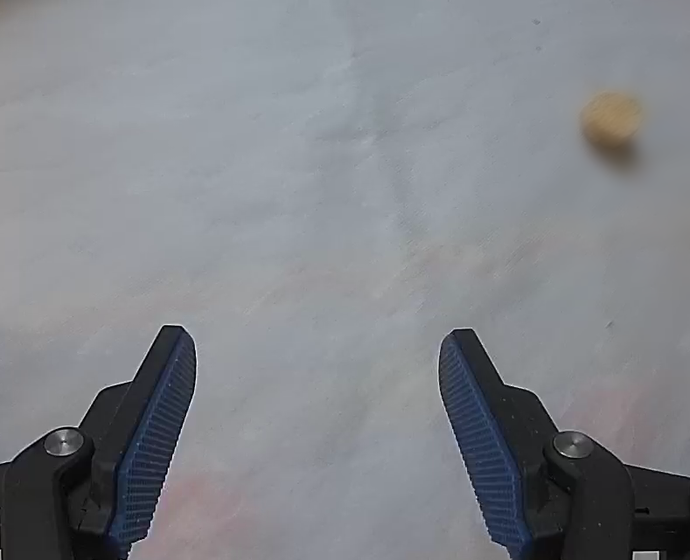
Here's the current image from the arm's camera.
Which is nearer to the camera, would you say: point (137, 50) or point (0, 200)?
point (0, 200)

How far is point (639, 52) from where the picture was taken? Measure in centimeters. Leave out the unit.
24.5

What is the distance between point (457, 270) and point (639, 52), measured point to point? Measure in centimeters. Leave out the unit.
17.7

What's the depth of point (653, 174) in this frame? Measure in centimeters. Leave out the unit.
21.7

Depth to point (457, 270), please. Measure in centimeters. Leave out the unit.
19.3

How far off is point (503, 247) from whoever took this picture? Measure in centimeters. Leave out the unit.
19.8

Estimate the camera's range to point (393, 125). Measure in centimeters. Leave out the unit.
21.3

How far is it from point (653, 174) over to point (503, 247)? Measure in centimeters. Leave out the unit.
9.2

